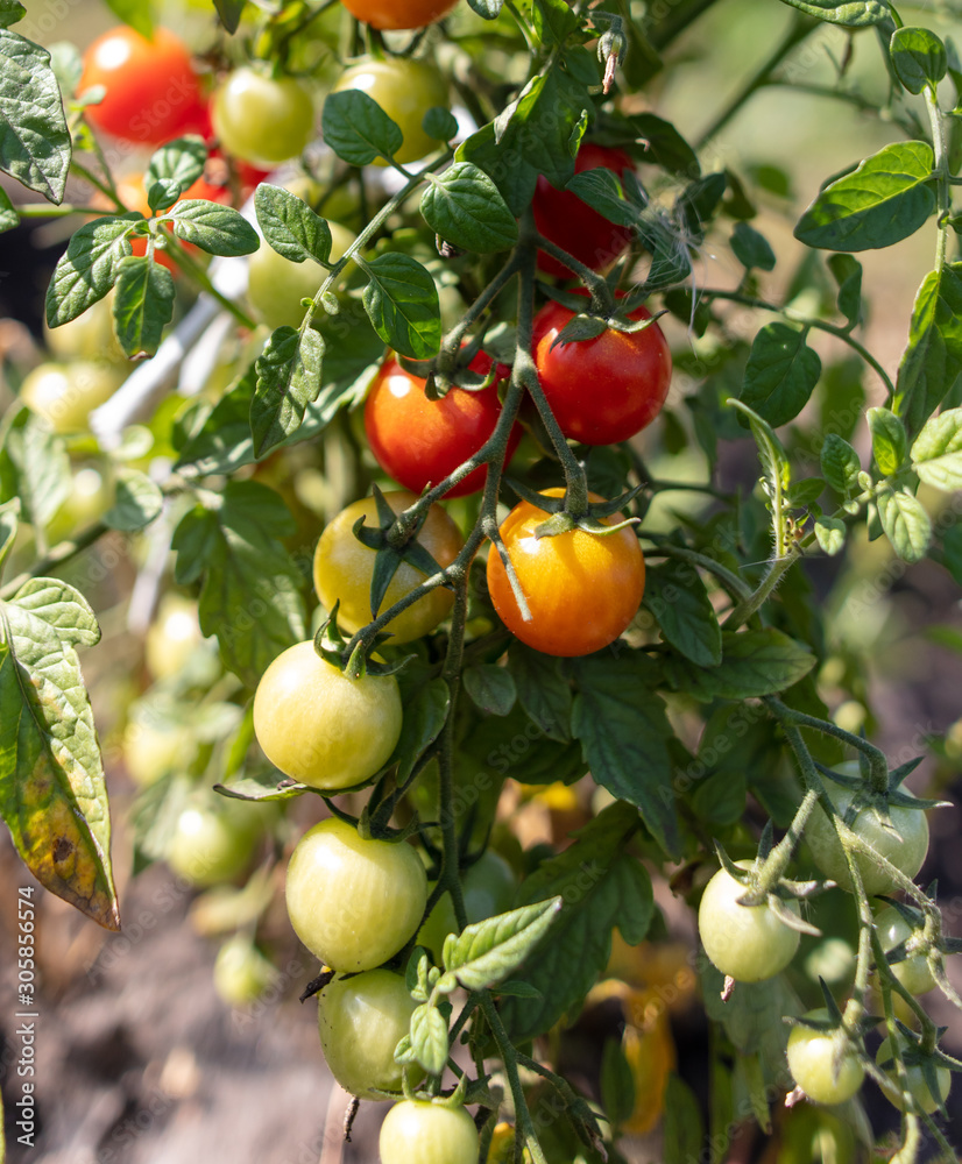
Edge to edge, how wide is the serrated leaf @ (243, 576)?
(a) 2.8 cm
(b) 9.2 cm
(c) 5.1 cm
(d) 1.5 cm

(a) 2.8 cm

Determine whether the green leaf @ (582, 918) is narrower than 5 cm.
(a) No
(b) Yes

(b) Yes

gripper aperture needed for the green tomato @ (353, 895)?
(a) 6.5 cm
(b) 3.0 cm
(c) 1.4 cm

(b) 3.0 cm

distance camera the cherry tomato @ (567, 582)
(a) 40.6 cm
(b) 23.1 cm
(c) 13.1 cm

(b) 23.1 cm

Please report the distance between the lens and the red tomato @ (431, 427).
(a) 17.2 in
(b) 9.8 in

(b) 9.8 in

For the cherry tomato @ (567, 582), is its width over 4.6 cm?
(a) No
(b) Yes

(a) No

